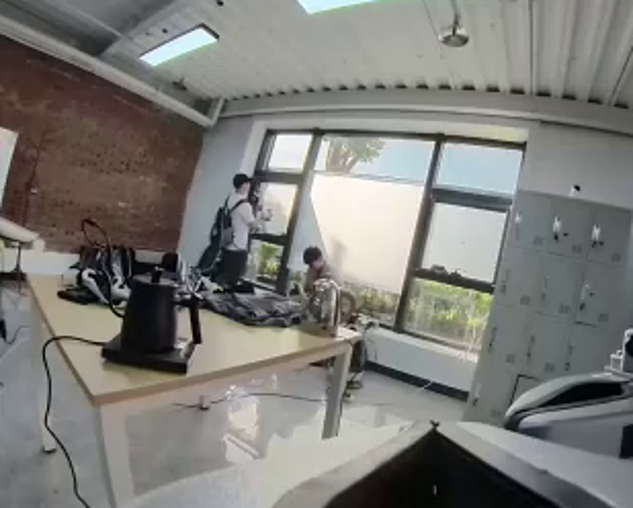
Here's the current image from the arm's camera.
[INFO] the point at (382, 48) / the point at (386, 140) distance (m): 1.17
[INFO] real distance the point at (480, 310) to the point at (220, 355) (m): 2.56
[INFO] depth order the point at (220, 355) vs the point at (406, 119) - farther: point at (406, 119)
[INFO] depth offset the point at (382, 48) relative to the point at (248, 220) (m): -1.27
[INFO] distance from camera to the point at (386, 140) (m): 3.44
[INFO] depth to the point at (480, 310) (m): 2.62
